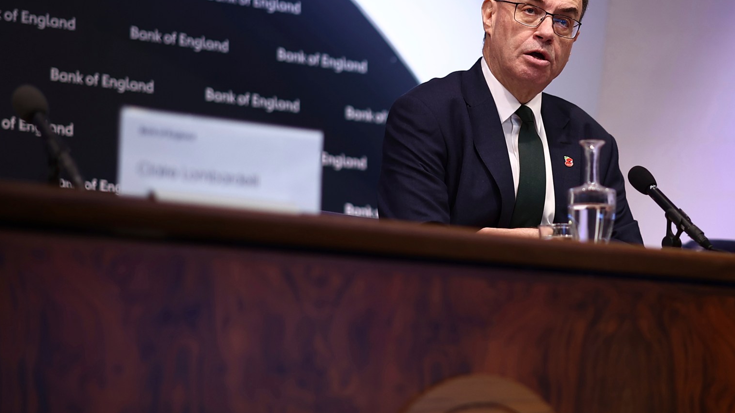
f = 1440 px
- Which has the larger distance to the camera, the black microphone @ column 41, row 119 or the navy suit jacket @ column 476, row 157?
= navy suit jacket
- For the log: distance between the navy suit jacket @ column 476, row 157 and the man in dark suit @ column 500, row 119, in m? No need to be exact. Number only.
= 0.11
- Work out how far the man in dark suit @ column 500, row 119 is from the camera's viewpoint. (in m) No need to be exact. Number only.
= 2.77
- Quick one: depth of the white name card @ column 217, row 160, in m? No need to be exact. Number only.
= 1.78
